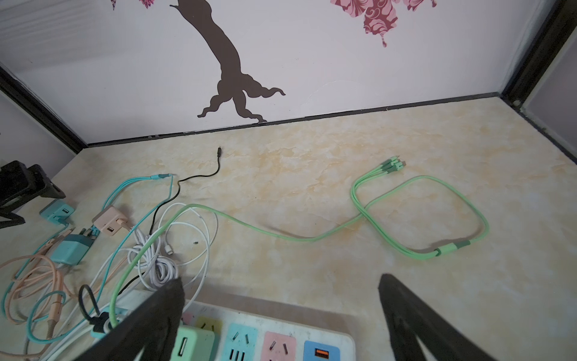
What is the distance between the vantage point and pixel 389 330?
0.088m

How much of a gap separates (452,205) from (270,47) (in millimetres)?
432

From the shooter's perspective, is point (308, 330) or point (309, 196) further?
point (309, 196)

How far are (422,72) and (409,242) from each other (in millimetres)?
369

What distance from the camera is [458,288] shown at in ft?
0.746

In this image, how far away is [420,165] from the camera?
1.123 feet

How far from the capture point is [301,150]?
0.429 m

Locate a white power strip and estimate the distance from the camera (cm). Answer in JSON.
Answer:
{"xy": [340, 339], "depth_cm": 19.9}

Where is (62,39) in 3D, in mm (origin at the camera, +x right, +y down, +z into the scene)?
(-505, -286, 468)

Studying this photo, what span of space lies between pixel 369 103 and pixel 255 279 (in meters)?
0.448

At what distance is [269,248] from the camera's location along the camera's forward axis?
0.304 metres

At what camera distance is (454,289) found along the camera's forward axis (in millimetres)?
227

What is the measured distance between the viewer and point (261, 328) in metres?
0.219

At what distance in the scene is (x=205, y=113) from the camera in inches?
22.38

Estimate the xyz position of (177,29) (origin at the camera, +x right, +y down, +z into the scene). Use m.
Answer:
(-0.222, -0.288, 0.437)

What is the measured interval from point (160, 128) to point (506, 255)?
2.515 ft

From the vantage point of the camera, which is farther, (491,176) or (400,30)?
(400,30)

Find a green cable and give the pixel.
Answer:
(445, 249)

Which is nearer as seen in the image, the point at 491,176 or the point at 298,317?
the point at 298,317
